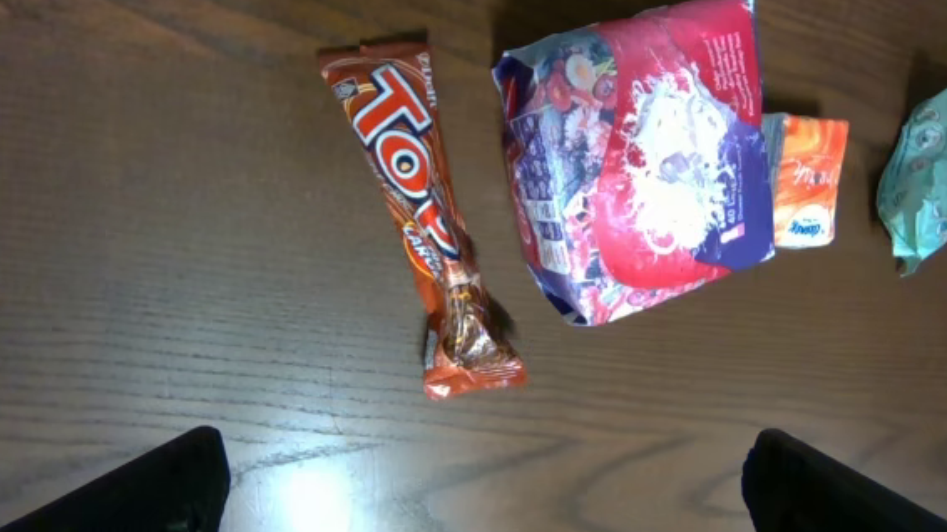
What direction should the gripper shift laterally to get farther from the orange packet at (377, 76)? right
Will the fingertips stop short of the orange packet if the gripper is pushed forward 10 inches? no
